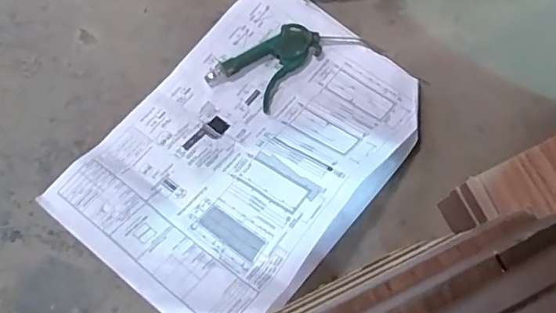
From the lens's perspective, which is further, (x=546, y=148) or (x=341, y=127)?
(x=341, y=127)

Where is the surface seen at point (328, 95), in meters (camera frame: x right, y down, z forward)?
(0.065, -0.080, 0.686)

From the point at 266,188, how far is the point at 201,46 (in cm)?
22.9

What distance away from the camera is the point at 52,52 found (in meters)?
0.709

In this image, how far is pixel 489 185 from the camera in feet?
1.246

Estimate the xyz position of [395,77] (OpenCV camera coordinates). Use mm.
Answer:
(153, -102, 688)

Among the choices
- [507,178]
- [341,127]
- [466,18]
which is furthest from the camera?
[466,18]

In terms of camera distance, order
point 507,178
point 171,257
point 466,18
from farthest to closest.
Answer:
point 466,18 → point 171,257 → point 507,178

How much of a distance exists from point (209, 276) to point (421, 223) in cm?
26.6

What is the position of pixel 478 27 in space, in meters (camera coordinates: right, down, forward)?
(0.272, -0.175, 0.720)

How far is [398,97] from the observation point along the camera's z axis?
67.4 centimetres

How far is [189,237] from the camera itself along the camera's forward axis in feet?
1.933

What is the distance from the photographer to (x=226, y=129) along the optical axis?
669mm

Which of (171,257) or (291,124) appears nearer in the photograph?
(171,257)

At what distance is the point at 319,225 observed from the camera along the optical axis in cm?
57.1

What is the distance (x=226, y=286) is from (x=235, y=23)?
1.169 ft

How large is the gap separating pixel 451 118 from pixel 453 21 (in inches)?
5.59

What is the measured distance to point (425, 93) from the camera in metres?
0.687

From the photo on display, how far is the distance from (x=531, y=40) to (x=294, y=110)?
1.122 feet

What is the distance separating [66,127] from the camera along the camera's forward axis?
2.241 feet

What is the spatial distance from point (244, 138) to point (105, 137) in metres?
0.174

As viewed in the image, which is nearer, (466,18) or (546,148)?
(546,148)

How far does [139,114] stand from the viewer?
0.674 m
